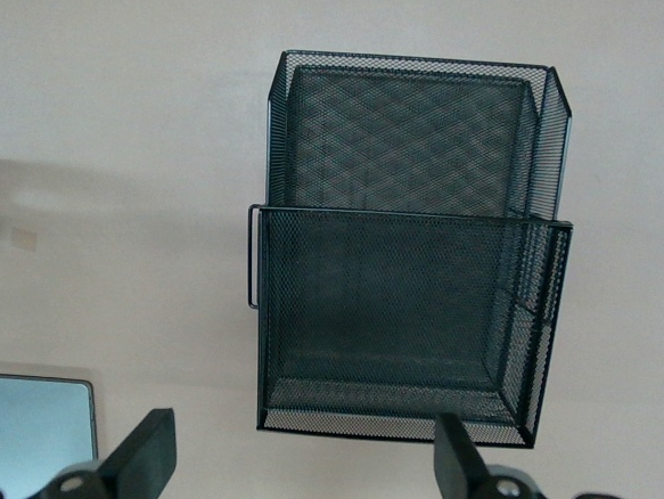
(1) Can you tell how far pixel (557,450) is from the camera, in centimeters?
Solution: 54.7 cm or so.
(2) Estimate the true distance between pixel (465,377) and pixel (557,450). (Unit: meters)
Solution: It's about 0.171 m.
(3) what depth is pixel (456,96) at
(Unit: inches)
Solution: I'd say 18.3 in.
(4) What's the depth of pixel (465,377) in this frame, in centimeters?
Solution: Roughly 51.3 cm from the viewpoint.
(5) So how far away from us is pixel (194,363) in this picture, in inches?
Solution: It's 21.4 in away.
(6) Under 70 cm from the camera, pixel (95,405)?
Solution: yep
